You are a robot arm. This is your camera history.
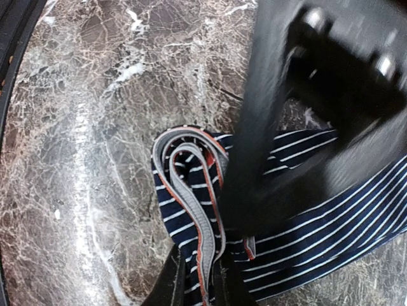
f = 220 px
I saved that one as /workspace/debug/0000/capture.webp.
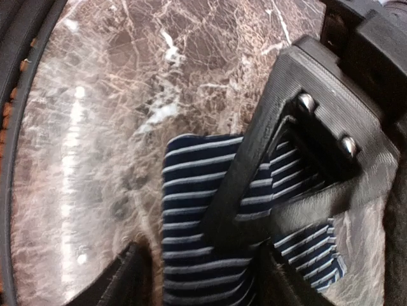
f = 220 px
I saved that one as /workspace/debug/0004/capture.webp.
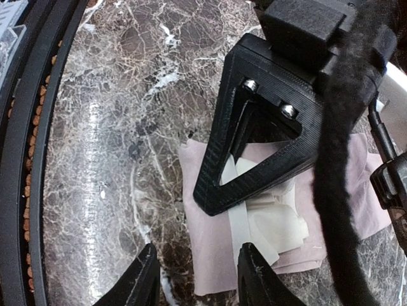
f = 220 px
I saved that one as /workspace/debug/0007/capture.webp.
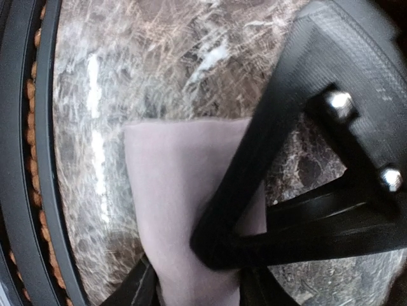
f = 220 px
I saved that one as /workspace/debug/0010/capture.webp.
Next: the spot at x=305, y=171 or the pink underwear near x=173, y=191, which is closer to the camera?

pink underwear near x=173, y=191

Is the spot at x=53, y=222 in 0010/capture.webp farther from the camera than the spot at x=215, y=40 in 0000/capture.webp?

Nope.

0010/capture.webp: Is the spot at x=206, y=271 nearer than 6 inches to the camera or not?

Yep.

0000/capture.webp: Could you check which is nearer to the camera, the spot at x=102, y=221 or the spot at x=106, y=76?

spot at x=102, y=221

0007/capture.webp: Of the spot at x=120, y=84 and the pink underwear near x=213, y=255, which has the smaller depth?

pink underwear near x=213, y=255

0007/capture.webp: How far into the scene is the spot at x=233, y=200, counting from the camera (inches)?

3.9

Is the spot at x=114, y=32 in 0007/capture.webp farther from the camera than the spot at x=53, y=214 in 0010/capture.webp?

Yep.

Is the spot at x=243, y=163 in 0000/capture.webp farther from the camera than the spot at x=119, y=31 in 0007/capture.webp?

Nope.

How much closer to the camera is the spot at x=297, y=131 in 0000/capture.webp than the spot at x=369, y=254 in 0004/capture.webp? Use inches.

0.9

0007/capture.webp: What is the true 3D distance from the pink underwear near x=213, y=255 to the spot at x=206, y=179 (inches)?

1.6

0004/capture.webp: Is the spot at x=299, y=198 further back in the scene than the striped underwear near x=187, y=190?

Nope.

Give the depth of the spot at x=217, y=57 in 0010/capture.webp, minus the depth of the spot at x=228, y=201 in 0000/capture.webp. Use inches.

1.5

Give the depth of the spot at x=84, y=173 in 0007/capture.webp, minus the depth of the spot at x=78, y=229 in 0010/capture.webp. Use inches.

1.3

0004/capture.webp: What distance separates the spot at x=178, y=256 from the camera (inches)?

3.3

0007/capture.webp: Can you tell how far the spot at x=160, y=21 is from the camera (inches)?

6.6

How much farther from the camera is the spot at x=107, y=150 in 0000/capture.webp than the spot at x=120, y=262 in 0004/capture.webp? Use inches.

1.3

